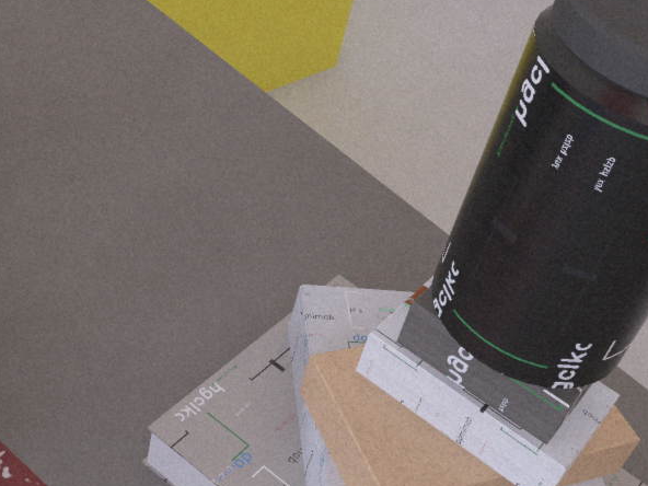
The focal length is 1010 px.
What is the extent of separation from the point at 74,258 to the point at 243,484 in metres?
0.19

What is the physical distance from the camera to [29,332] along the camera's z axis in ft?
1.78

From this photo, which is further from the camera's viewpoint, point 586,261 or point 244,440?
point 244,440

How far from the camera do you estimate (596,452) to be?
0.45 meters

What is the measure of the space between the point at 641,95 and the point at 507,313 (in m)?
0.10

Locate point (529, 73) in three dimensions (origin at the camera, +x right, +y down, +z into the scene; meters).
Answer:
(0.068, -0.056, 0.336)

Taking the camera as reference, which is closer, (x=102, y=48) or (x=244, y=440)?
(x=244, y=440)

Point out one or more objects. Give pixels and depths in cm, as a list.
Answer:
- jar (604, 170): 32.2 cm

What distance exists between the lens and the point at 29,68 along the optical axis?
2.360 ft

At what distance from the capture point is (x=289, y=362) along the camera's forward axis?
52.9cm

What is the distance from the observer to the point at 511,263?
0.36m

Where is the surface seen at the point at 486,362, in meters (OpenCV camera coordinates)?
(0.062, 0.046, 0.389)

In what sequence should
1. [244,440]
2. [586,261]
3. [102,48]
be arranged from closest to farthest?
1. [586,261]
2. [244,440]
3. [102,48]

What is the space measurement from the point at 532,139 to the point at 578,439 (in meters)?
0.14

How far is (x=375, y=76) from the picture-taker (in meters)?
2.00

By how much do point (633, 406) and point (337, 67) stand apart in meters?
1.47

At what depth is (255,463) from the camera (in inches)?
18.83

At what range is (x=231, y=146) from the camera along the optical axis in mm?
703
